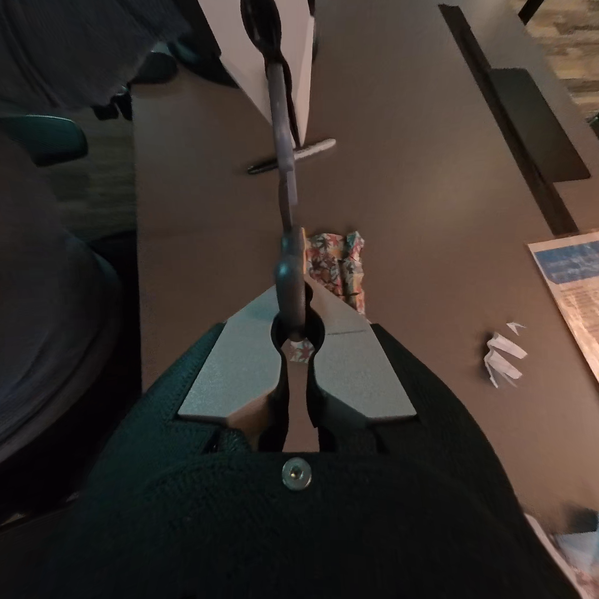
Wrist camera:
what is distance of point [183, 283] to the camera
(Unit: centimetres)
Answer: About 28.7 centimetres.
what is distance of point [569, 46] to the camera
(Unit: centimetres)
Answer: About 205.3 centimetres.
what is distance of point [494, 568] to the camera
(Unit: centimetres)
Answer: About 3.9 centimetres.
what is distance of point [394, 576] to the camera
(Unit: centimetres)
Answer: About 3.8 centimetres.
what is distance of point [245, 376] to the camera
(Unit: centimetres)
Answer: About 7.6 centimetres.
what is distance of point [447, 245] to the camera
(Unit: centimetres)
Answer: About 34.4 centimetres.
